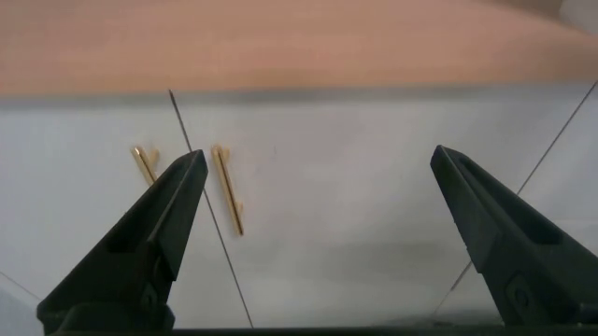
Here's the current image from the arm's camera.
Q1. Between the point at column 519, row 51 and the point at column 385, row 115, what's the distance (meters)?
A1. 0.138 metres

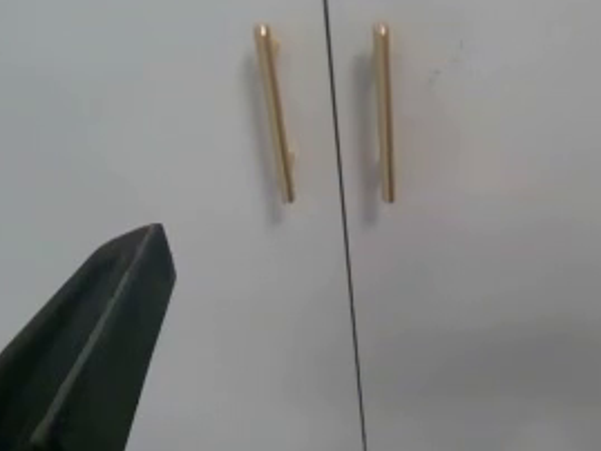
Q2. Between the point at column 526, row 45 and the point at column 593, row 414, what's the distance (meters)?
A2. 0.502 metres

